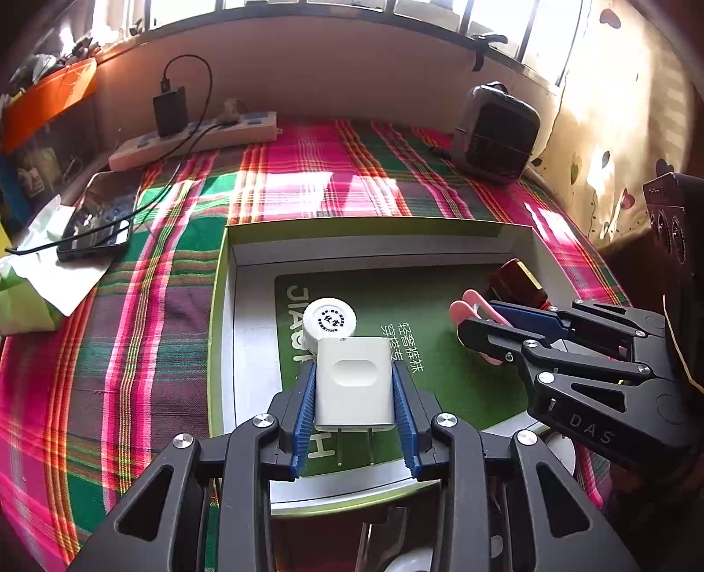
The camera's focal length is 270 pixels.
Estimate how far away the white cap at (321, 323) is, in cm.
14.0
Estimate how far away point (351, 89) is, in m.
0.362
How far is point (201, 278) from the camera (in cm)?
16.1
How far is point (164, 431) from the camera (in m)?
0.103
